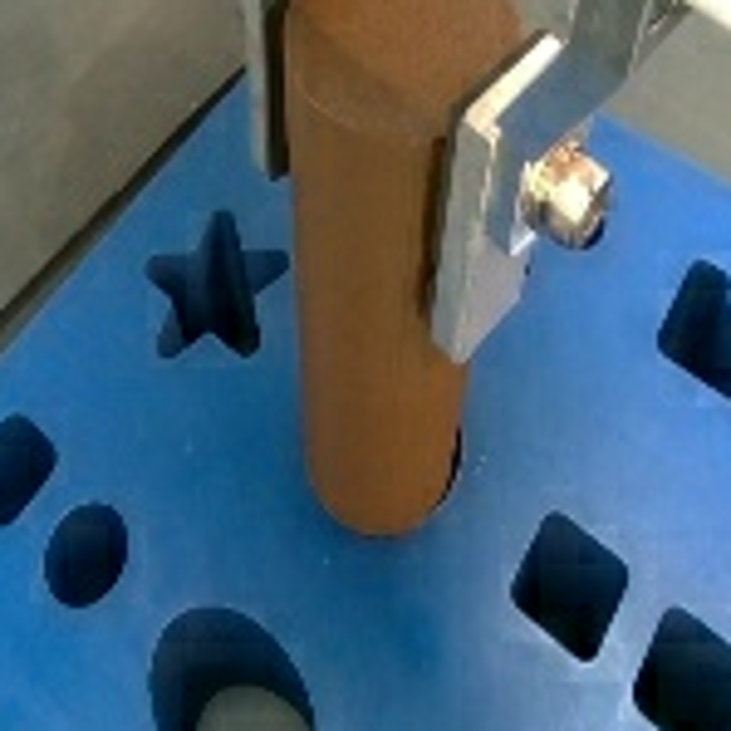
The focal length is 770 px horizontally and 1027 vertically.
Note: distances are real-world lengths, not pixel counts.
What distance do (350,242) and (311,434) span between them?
0.059 m

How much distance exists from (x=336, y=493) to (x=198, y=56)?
0.198 metres

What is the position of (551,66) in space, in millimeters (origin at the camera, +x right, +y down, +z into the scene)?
(26, -32, 110)

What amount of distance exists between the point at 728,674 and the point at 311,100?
0.146m

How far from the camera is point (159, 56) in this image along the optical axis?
323 mm

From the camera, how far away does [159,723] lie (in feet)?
0.608

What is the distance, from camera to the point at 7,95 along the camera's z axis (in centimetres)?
29.0

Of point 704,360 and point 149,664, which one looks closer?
point 149,664

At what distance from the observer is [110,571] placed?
0.224m

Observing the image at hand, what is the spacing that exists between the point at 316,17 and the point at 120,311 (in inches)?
4.84

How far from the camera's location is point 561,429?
0.692 ft

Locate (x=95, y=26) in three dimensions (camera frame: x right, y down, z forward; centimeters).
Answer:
(-11.0, -10.3, 30.8)

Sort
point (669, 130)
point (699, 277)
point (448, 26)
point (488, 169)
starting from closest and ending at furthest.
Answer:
point (488, 169) → point (448, 26) → point (699, 277) → point (669, 130)

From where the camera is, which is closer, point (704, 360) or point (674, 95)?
point (704, 360)

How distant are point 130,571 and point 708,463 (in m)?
0.153

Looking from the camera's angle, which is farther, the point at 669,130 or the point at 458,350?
the point at 669,130

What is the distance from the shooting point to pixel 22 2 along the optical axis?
0.292 metres

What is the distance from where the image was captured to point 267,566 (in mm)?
197

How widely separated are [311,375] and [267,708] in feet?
0.310

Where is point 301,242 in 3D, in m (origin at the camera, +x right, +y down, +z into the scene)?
(-0.013, -0.018, 0.151)

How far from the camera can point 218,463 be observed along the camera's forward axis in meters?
0.210

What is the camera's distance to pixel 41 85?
297 millimetres

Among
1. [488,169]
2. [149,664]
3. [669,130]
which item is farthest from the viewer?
[669,130]
